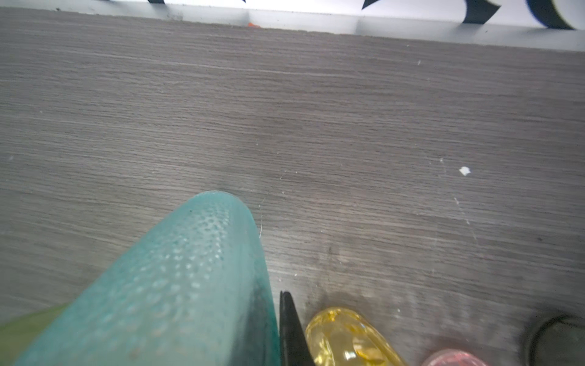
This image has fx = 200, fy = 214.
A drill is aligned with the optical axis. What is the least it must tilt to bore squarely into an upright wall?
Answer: Roughly 83°.
